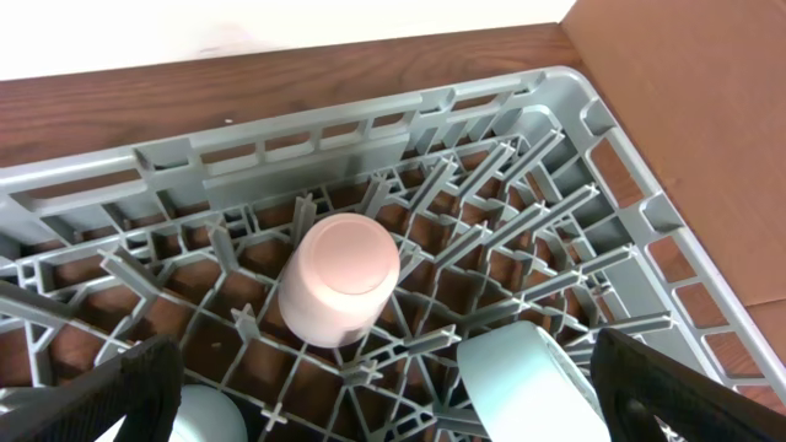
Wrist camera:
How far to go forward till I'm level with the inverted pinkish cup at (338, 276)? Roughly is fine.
about 109 millimeters
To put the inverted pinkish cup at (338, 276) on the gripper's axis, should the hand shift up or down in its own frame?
down
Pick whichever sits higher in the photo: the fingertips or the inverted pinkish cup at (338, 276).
the inverted pinkish cup at (338, 276)
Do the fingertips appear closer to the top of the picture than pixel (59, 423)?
yes
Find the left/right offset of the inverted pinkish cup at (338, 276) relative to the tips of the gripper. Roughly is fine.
left by 28 millimeters
